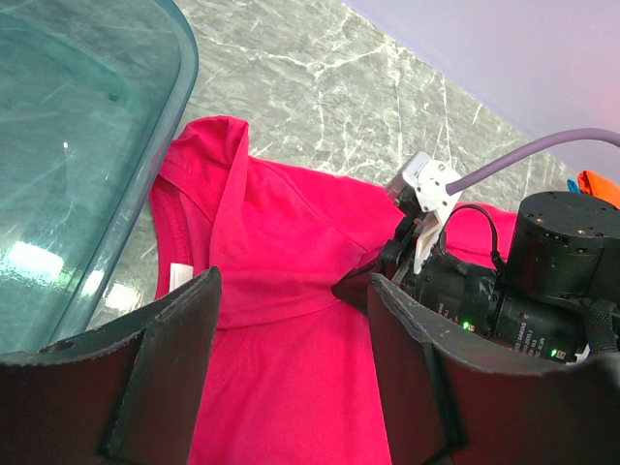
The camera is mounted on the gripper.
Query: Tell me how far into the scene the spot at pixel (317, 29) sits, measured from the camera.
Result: 506 millimeters
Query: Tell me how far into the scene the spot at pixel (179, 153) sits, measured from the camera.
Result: 345 millimeters
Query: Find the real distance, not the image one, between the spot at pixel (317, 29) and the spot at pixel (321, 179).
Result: 227 millimeters
